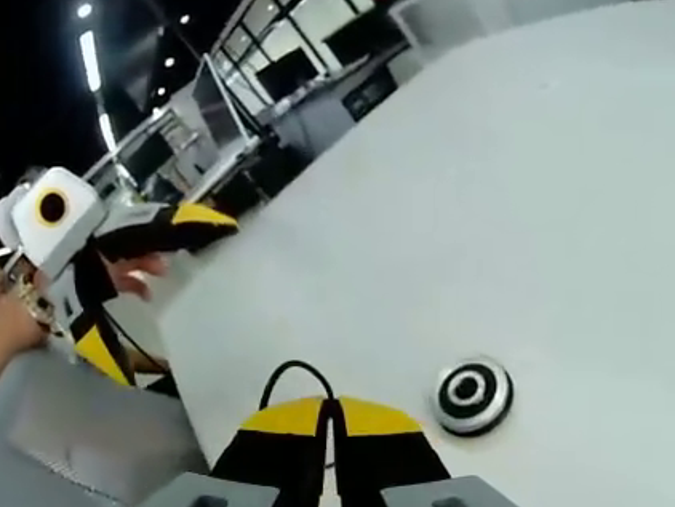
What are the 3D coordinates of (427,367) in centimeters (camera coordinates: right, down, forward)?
(5.6, 7.2, 19.9)

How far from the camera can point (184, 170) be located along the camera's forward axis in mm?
4307

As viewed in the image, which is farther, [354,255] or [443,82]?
[443,82]

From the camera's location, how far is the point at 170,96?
4760 mm

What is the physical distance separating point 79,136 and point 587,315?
5550mm

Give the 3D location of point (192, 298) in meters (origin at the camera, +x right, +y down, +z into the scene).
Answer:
(-0.241, 0.078, 0.527)

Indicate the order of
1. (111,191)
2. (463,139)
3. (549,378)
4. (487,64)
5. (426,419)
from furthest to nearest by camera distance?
(111,191), (487,64), (463,139), (426,419), (549,378)

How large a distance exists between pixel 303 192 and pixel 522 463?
0.552 meters

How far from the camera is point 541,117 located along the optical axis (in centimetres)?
32.7

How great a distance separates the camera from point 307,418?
86mm

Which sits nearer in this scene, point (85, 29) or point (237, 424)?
point (237, 424)

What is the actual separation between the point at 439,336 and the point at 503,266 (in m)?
0.069

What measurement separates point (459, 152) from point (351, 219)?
159 mm

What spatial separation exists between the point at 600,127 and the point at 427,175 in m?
0.214

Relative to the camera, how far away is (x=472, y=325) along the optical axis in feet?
0.664

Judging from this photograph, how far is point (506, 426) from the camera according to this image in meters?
0.141

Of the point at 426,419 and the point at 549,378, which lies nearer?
the point at 549,378

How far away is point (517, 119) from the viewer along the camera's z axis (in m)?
0.359

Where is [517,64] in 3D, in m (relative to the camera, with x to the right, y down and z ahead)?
(0.347, -0.353, 0.504)

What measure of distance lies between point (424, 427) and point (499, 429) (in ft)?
0.142

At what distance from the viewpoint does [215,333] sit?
39.1cm

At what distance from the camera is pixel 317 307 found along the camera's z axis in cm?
31.5

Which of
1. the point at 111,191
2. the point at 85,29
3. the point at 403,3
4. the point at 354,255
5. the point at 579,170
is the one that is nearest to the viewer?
the point at 579,170
